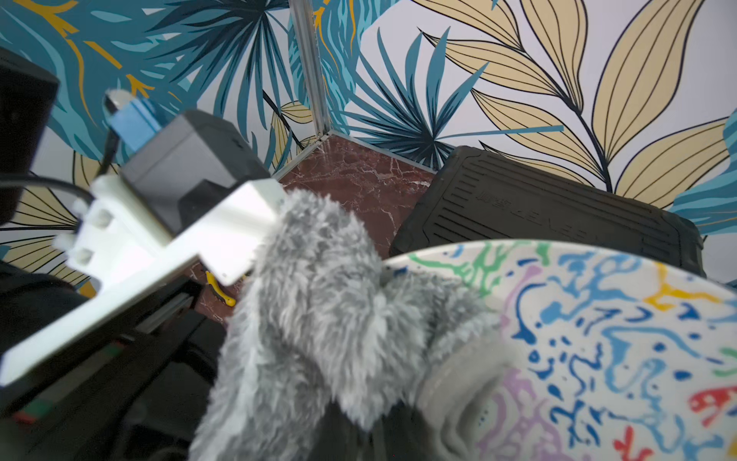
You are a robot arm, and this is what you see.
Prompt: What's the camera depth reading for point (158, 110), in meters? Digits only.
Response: 0.086

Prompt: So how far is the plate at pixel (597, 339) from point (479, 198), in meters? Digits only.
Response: 0.365

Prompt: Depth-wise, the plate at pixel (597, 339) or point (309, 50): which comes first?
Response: plate at pixel (597, 339)

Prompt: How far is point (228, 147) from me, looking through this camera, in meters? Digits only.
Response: 0.082

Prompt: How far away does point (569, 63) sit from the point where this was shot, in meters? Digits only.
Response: 0.363

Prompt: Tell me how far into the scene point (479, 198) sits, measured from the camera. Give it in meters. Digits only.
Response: 0.423

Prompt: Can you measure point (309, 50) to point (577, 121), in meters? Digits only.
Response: 0.534

